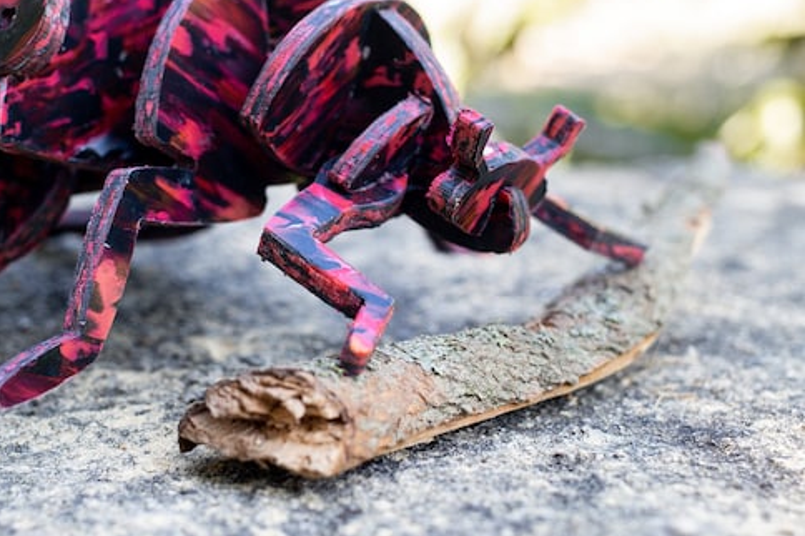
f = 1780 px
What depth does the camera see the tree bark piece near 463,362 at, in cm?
27.4 centimeters
